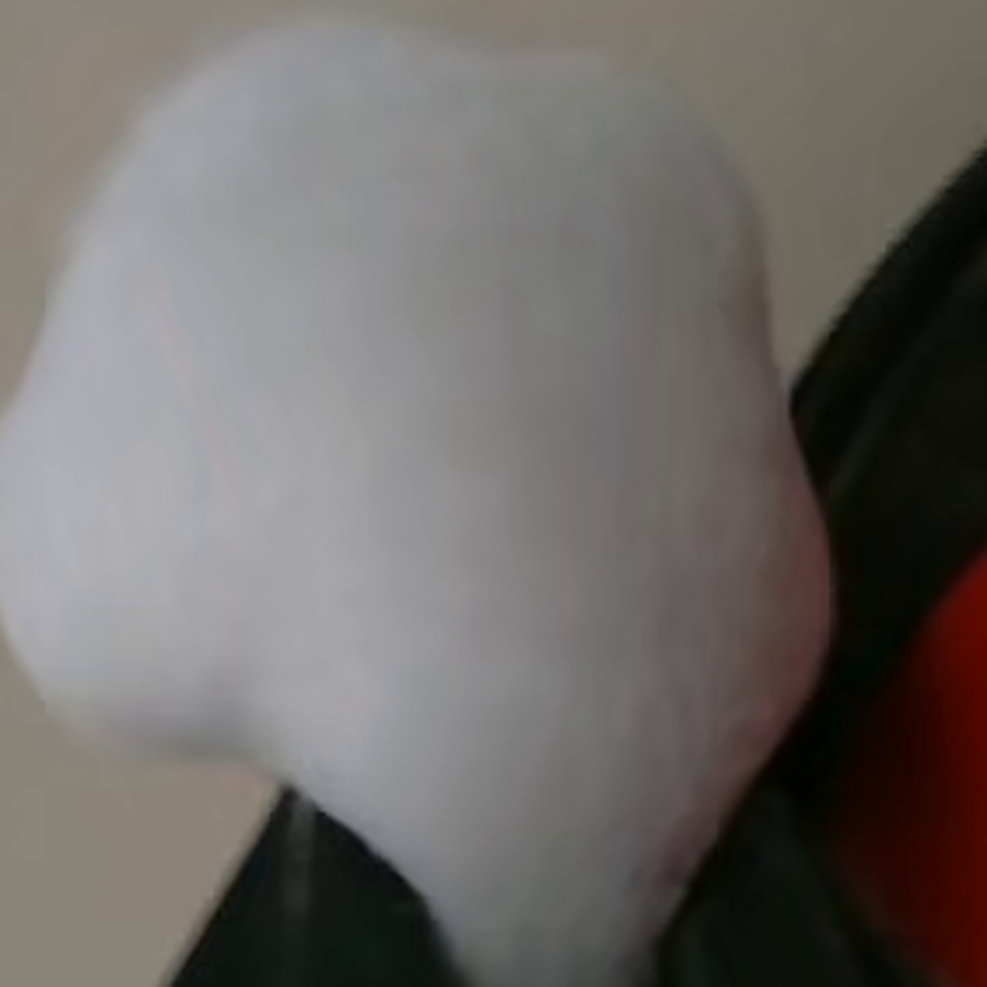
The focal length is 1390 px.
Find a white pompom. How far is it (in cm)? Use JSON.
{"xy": [400, 502], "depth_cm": 6.7}
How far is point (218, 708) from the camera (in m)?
0.072
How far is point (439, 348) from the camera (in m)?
0.067
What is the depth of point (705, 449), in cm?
6.9
